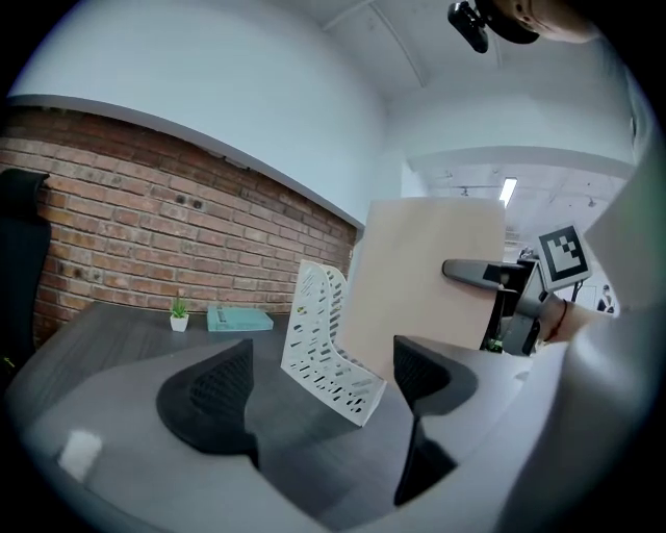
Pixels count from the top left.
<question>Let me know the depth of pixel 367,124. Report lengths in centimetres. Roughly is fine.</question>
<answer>105cm</answer>
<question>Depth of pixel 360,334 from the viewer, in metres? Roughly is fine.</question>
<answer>0.26m</answer>
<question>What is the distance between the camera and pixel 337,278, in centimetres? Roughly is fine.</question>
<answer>32cm</answer>
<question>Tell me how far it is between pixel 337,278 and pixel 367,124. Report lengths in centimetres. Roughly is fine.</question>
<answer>145cm</answer>
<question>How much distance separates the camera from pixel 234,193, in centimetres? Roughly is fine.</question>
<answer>60cm</answer>
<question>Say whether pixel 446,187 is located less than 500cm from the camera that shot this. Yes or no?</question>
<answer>Yes</answer>
